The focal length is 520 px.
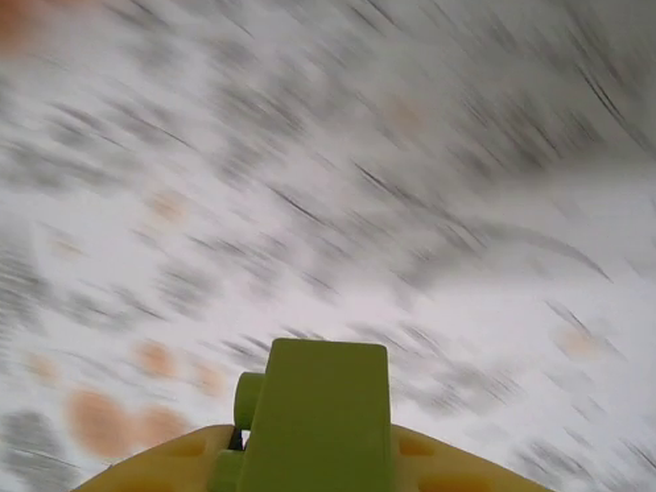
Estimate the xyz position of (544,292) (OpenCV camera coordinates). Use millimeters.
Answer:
(67, 14, 163)

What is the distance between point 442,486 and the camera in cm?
7.0

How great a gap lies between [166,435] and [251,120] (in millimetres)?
148

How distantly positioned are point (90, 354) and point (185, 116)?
12.4 cm

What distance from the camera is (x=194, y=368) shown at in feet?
0.708

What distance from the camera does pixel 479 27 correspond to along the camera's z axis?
0.496 feet

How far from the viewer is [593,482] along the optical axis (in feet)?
0.562

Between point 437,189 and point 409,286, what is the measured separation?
3.4cm

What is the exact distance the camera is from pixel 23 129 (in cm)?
21.7

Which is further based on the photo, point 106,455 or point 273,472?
point 106,455

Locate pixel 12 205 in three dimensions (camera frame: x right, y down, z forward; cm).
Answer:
(-14.7, -1.9, 23.0)

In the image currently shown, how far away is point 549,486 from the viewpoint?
0.579ft

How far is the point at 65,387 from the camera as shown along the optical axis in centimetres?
24.7

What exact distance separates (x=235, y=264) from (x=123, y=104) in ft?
0.250

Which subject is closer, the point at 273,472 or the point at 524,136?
the point at 273,472

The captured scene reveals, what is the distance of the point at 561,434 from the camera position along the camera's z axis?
0.561 feet

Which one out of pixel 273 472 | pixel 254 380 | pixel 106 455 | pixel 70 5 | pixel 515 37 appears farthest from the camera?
pixel 106 455

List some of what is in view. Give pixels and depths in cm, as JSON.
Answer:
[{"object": "lime green lego", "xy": [312, 455], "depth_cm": 6.6}]
